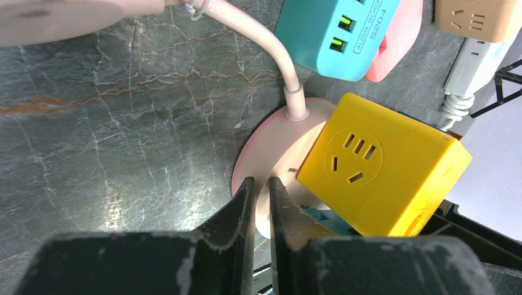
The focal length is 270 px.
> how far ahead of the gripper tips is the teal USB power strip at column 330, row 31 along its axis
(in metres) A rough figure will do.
0.03 metres.
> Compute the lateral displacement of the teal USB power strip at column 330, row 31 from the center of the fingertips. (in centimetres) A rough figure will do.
Right: 3 centimetres.
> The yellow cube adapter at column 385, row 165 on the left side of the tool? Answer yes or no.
No.
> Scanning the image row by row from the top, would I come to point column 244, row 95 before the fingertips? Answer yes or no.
Yes.
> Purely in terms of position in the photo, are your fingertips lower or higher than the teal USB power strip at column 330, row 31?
Lower.
